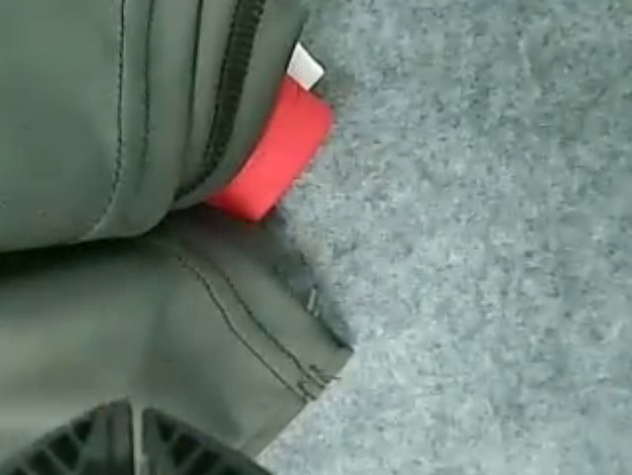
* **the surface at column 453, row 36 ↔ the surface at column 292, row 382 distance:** 10.3 cm
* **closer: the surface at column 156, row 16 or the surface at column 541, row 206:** the surface at column 156, row 16
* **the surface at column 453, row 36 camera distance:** 25.4 cm
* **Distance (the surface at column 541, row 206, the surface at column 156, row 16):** 11.8 cm
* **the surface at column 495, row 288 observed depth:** 25.8 cm
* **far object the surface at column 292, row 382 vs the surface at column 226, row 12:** the surface at column 292, row 382
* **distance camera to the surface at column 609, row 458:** 26.1 cm
